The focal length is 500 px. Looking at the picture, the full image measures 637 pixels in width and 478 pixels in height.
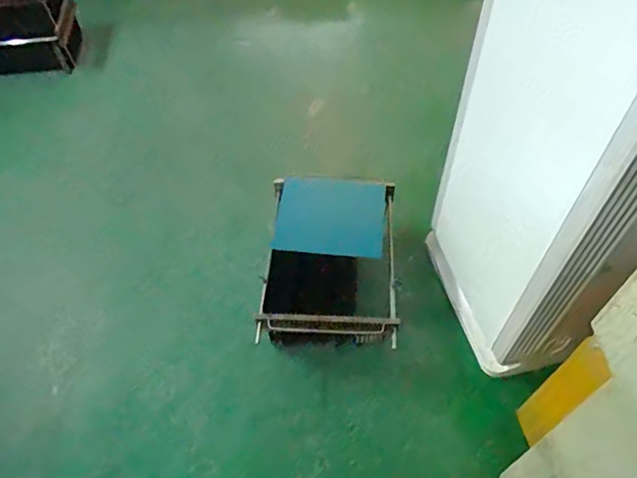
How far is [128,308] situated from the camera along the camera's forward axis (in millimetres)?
1732

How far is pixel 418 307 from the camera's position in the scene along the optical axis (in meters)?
1.734

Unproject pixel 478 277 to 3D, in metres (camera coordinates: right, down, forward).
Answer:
(0.524, 0.128, 1.606)

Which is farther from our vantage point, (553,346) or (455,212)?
(455,212)

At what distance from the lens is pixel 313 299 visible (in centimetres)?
161.7

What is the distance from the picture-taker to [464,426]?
5.245 feet

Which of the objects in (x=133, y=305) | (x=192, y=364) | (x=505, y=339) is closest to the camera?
(x=505, y=339)

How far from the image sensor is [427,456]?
159.3 centimetres

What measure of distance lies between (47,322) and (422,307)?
1280mm

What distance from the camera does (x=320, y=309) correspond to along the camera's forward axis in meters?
1.621

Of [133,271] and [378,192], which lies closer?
[378,192]

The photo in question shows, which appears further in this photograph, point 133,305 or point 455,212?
point 133,305

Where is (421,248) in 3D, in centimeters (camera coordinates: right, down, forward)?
(38.1, 4.0, 183.3)

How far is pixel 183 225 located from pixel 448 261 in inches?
42.20

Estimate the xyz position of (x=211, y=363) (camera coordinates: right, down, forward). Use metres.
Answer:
(-0.336, 0.396, 1.551)

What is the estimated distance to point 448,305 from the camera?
1.707 m

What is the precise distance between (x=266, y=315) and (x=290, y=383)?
0.288m

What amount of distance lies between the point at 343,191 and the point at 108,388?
3.315ft

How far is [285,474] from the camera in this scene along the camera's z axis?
143.4 centimetres

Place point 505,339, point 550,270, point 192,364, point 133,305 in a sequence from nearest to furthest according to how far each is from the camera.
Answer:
point 550,270, point 505,339, point 192,364, point 133,305

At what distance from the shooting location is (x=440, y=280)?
1.726 m

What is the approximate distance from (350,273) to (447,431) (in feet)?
2.024

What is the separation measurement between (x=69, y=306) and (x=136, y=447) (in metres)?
0.587
